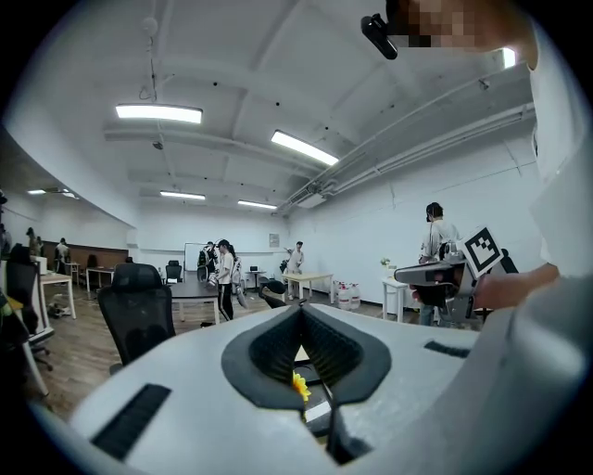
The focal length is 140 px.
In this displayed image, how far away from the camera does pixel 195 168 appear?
119.97 inches

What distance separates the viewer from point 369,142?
8.472ft

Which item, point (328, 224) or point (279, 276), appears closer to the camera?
point (328, 224)

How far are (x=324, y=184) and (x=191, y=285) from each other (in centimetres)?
380.8

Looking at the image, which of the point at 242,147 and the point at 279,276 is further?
the point at 279,276

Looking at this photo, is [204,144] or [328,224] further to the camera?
[328,224]

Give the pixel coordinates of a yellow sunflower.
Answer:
(298,384)

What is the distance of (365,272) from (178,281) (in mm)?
5517

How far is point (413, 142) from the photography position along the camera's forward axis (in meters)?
2.032

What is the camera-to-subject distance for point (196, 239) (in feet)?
14.124

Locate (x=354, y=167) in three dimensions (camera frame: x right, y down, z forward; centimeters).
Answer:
(144.1, -175.7, 328.2)

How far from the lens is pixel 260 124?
7.523 feet

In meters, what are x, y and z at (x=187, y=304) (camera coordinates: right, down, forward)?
(-2.940, 1.843, 2.913)

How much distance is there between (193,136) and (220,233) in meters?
3.459

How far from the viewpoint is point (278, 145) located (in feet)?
9.411

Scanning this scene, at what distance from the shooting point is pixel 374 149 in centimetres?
277.3

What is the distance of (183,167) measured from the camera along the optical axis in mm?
2894

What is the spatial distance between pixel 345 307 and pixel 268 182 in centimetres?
406.3
